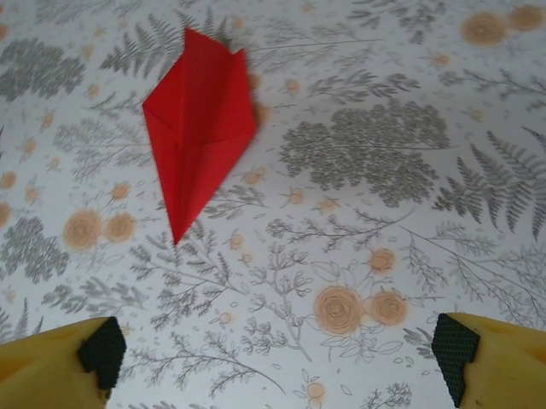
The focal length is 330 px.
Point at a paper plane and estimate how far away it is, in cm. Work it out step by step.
Pixel: (198, 111)
Edge pixels: (143, 110), (236, 162)
Size in the image = √((236 - 143)² + (162 - 110)²) = 107 px
True size ≈ 10.2 cm
Depth = focal length × true size / size in the image = 330 × 10.2 / 107 = 31.5 cm
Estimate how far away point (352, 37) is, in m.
0.346
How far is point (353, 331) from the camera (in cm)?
27.3
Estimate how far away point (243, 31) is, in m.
0.369
